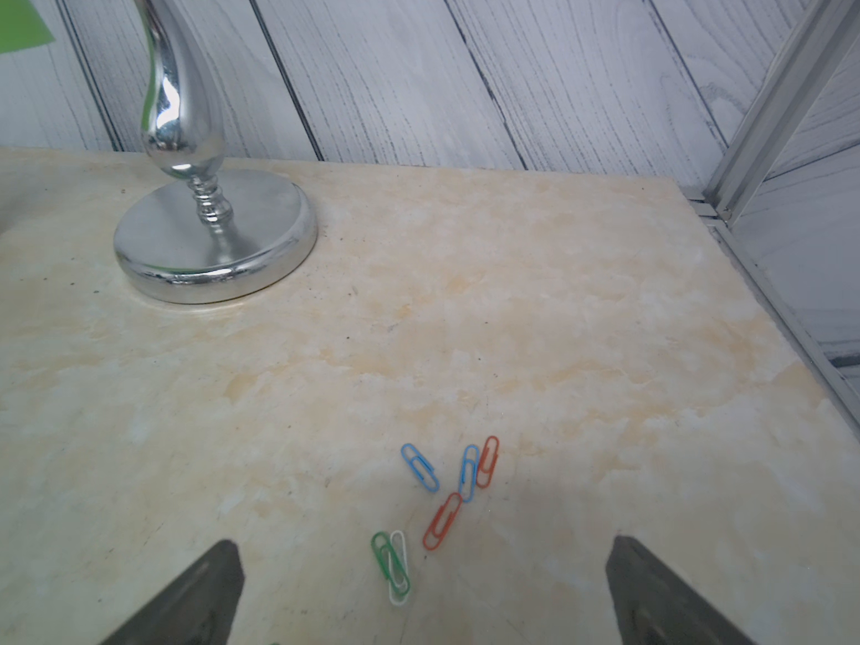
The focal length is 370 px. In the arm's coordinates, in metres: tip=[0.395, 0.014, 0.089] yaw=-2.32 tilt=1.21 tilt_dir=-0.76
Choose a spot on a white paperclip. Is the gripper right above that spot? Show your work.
White paperclip: pixel (399, 602)
Where the gripper would land: (425, 607)
Gap right in the picture ≈ -0.011 m
Gap up in the picture ≈ 0.001 m
Picture right, in the arm's axes = (cos(yaw), sin(yaw)) = (cos(-2.32), sin(-2.32)) = (-0.681, -0.732)
Picture up, in the arm's axes = (-sin(yaw), cos(yaw)) = (0.732, -0.681)
Move = gap right × picture right + gap up × picture up = -0.011 × (-0.681, -0.732) + 0.001 × (0.732, -0.681) = (0.008, 0.007) m
Target = tip + move = (0.395, 0.014) + (0.008, 0.007) = (0.403, 0.021) m
Length of the move = √(0.008² + 0.007²) = 0.011 m
Lined up (within 0.02 m)? 0.011 < 0.02, so yes
